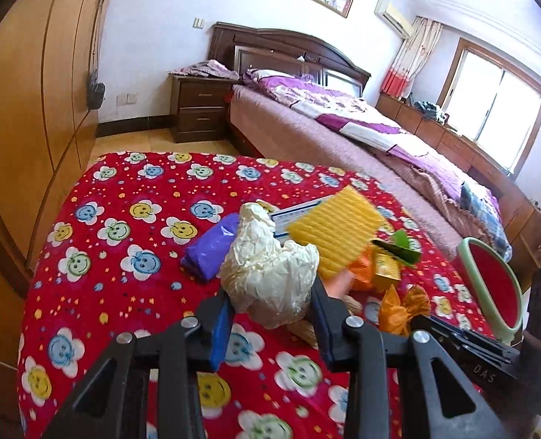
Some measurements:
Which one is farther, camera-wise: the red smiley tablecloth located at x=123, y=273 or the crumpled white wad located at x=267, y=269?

red smiley tablecloth

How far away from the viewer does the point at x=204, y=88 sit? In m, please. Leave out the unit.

1.377

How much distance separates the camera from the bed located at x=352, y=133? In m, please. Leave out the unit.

1.031

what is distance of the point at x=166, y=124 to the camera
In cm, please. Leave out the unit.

166.8

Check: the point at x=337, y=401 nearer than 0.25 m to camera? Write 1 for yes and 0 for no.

1

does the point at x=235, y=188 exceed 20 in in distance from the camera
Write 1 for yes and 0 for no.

0

